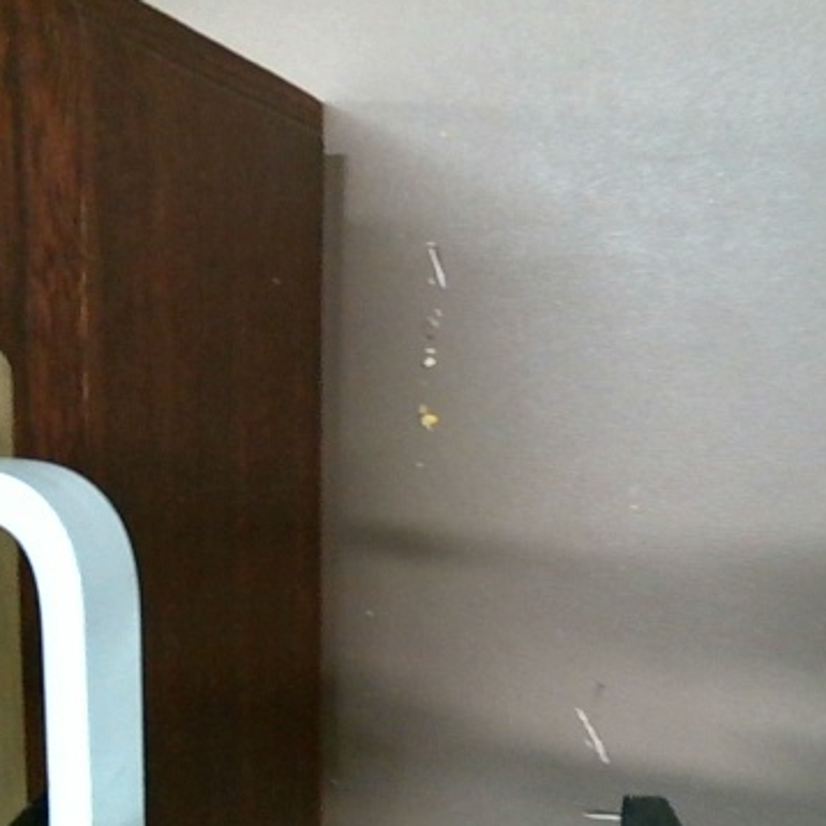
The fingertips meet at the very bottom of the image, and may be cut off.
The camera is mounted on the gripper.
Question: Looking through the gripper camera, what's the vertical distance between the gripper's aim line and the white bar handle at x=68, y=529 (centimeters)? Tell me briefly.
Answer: Roughly 5.8 cm up.

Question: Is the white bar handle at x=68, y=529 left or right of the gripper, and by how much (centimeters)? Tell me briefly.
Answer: Best guess: 3.8 cm to the left.

